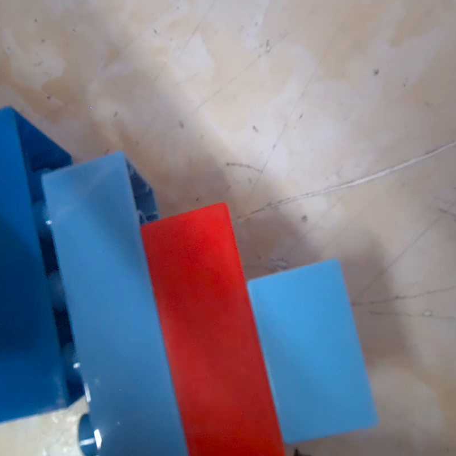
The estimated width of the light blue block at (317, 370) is 0.8 in.
